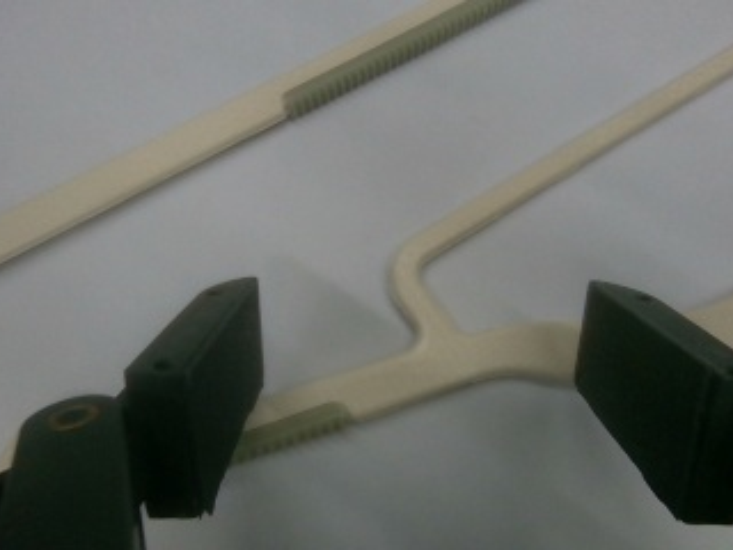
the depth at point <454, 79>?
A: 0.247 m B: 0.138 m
B: 0.138 m
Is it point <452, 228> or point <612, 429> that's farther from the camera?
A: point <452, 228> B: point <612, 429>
A: point <452, 228>
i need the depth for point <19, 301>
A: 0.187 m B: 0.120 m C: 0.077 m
B: 0.120 m
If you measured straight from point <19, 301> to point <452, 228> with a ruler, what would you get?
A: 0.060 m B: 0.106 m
B: 0.106 m
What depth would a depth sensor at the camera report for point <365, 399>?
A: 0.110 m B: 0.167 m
A: 0.110 m
